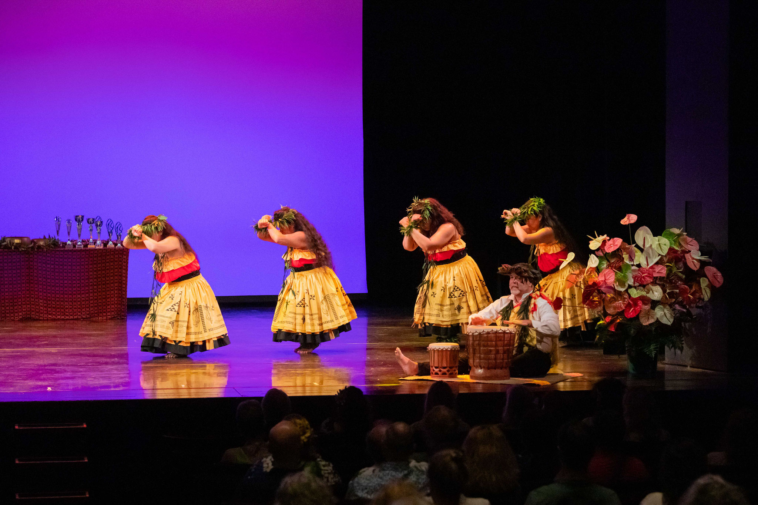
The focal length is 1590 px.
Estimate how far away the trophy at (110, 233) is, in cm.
1710.9
